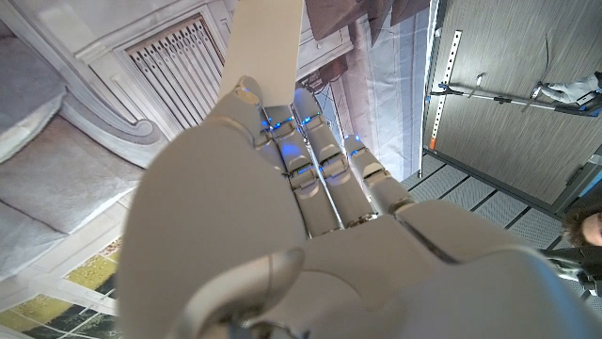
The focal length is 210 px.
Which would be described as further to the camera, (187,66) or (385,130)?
(385,130)

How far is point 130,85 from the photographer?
1.219 feet

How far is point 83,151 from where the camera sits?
0.39m

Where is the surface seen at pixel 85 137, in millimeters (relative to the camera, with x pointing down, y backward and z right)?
(-65, -378, -386)

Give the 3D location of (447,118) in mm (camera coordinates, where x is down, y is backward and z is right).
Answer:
(-436, -1690, 1198)

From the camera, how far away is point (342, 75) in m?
0.55

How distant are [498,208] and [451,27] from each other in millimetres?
1210

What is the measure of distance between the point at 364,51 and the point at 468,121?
1489mm

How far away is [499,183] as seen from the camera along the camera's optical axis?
1567 millimetres

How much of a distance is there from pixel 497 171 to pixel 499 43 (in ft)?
2.65

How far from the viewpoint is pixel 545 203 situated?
4.506 ft

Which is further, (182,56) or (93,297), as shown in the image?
(93,297)

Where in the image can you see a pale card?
[268, 56]

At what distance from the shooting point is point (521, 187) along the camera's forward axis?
1.45 m

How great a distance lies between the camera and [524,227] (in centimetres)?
139.0

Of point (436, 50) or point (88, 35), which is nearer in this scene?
point (88, 35)

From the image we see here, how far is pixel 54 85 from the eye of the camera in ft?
1.08

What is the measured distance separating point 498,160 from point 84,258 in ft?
7.18
